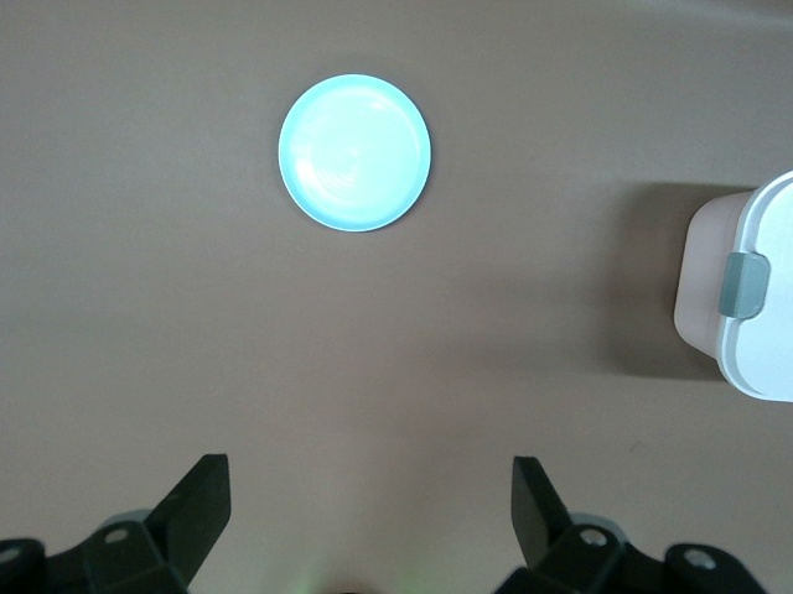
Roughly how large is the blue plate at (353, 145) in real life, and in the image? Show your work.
Physical size ≈ 18.5 cm
Edges: (354, 74), (354, 230)
Size in pixels = 230 − 74 = 156 px
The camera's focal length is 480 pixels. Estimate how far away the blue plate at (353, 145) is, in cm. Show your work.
Depth = focal length × physical size / size in pixels = 480 × 18.5 / 156 = 56.9 cm
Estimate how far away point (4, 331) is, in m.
0.637
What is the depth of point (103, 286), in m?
0.627
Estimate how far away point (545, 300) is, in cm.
63.2
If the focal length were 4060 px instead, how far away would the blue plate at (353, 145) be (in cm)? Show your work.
Depth = focal length × physical size / size in pixels = 4060 × 18.5 / 156 = 481.5 cm
